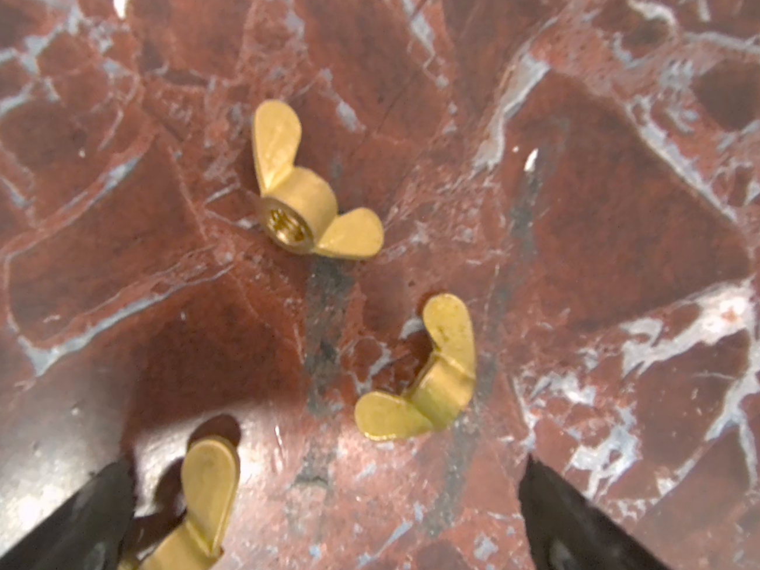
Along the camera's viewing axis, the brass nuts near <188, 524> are 9 centimetres out.
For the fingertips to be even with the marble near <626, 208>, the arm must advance 4 centimetres.
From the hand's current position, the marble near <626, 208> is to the right.
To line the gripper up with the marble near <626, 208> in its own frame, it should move 9 centimetres right and 5 centimetres up.
